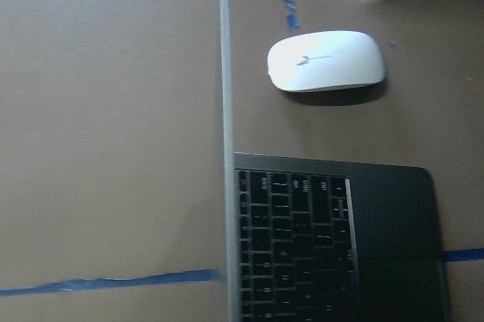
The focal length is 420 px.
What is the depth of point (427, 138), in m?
0.409
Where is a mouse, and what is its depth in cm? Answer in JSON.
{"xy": [327, 59], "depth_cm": 41.1}
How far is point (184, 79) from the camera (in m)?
0.423
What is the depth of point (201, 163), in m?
0.405
